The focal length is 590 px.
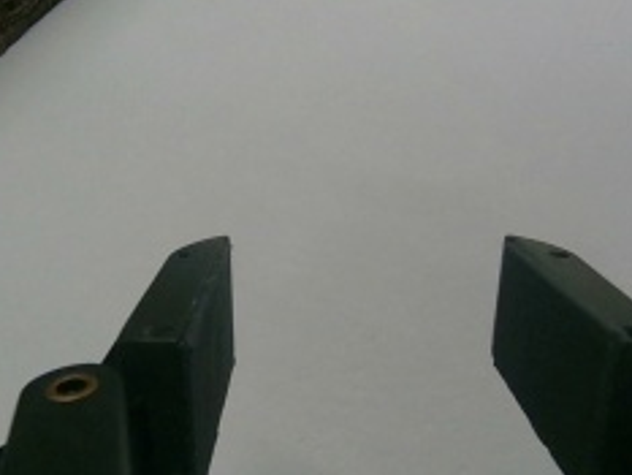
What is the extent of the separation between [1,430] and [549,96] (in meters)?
0.265

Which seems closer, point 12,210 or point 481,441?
point 481,441

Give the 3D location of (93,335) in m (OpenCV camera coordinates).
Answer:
(-0.090, 0.039, 0.235)

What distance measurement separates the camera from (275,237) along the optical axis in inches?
9.73

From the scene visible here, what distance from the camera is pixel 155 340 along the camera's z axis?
7.5 cm

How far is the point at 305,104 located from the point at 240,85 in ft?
0.136

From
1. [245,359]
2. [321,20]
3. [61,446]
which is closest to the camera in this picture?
[61,446]

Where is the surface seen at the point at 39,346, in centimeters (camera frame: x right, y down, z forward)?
(-11.2, 4.4, 23.6)

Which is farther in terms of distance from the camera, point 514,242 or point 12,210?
point 12,210

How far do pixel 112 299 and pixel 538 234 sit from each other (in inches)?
6.79

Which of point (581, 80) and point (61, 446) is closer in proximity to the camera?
point (61, 446)

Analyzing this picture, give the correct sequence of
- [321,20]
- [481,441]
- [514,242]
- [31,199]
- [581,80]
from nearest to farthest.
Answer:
[514,242], [481,441], [581,80], [31,199], [321,20]

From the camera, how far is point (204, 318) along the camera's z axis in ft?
0.280

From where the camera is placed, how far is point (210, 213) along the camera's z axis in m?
0.262

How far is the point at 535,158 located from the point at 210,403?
0.200 metres

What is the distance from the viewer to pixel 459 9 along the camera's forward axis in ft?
1.038

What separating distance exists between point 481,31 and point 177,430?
0.280 m

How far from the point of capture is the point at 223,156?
28.2 cm

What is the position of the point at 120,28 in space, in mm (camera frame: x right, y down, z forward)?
(-121, -129, 366)

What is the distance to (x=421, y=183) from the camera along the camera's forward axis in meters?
0.250

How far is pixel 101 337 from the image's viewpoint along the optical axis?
23.3cm

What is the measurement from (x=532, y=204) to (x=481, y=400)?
8.4cm

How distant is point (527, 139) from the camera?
25.3cm
